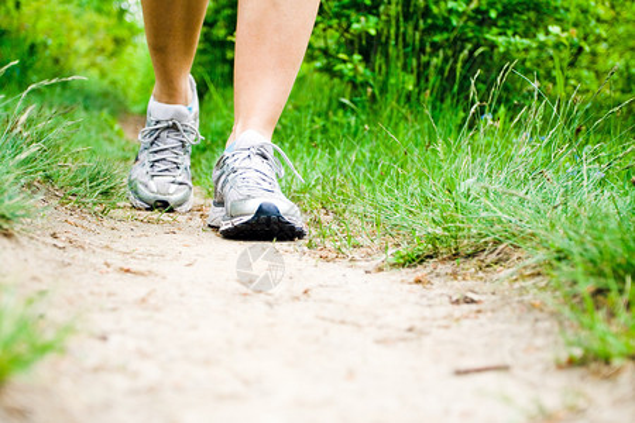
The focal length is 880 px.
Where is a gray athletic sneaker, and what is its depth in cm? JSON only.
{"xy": [165, 157], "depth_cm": 110.1}
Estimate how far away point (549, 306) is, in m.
0.689
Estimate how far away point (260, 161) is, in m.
0.948
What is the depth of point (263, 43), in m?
0.946
